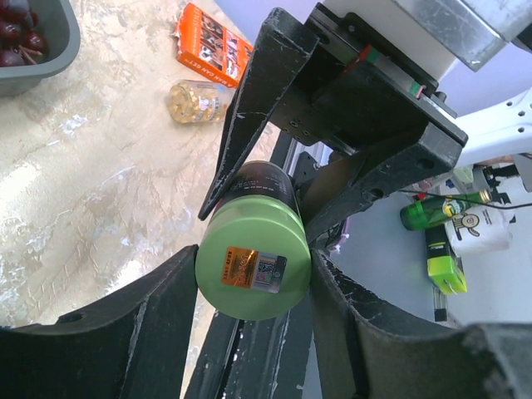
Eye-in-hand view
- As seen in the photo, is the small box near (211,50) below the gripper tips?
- No.
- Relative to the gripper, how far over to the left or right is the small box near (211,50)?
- It's 7.5 cm to the left.
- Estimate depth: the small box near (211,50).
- 46.5 cm or so.
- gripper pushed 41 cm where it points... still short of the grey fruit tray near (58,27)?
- no
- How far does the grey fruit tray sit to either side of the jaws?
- 17.9 cm to the left, more or less.
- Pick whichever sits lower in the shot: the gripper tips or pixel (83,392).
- Pixel (83,392) is lower in the shot.
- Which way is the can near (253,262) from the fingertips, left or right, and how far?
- Something like 0.1 cm to the right.
